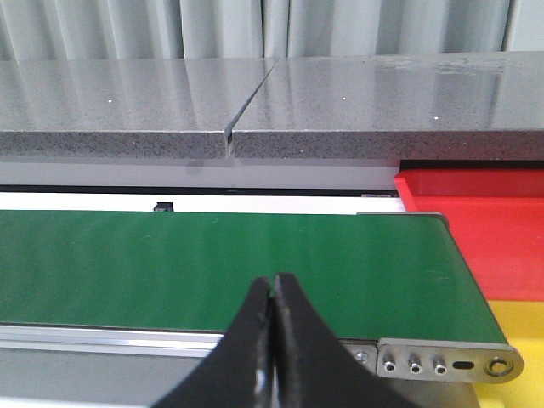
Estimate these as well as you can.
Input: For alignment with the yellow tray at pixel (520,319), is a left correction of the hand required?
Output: no
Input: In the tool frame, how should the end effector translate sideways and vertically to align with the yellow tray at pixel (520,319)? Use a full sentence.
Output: It's 19.3 cm to the right and 13.8 cm down in the gripper's frame.
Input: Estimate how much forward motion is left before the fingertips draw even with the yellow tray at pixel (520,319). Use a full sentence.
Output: Measured along the approach axis, the fingertips are short of the yellow tray at pixel (520,319) by 18.0 cm.
